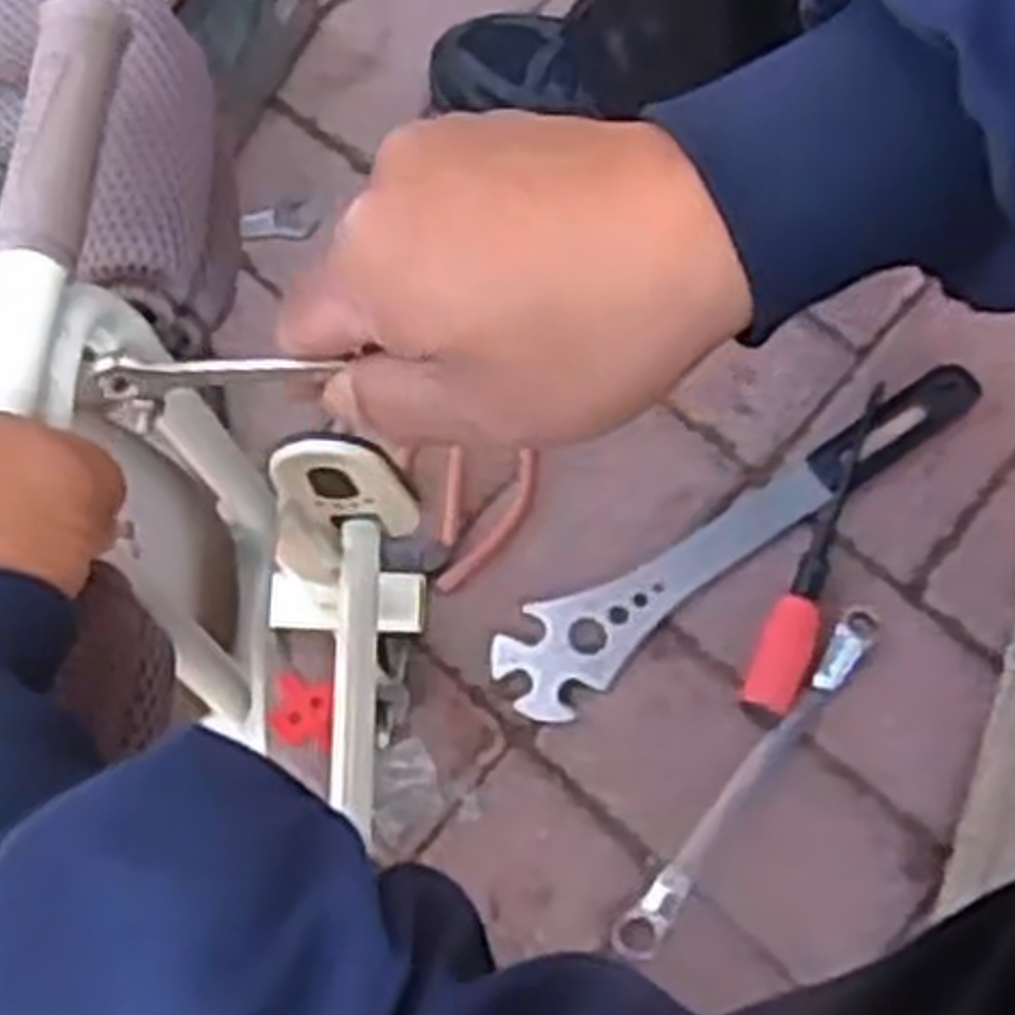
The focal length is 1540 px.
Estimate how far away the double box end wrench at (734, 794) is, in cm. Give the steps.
Edges: (867, 612), (621, 957)
Physical span across the line of sight ≈ 21.9 cm
Span in pixels = √((867 - 621)² + (957 - 612)²) = 424 px
Distance = focal length × physical span / span in pixels = 1540 × 21.9 / 424 = 79.5 cm
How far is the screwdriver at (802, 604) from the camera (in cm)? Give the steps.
Edges: (884, 396), (759, 720)
Physical span across the line of sight ≈ 18.9 cm
Span in pixels = √((884 - 759)² + (720 - 396)²) = 347 px
Distance = focal length × physical span / span in pixels = 1540 × 18.9 / 347 = 83.9 cm
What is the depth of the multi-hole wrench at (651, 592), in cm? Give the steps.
Edges: (512, 709), (958, 365)
Physical span across the line of sight ≈ 31.2 cm
Span in pixels = √((958 - 512)² + (709 - 365)²) = 563 px
Distance = focal length × physical span / span in pixels = 1540 × 31.2 / 563 = 85.3 cm
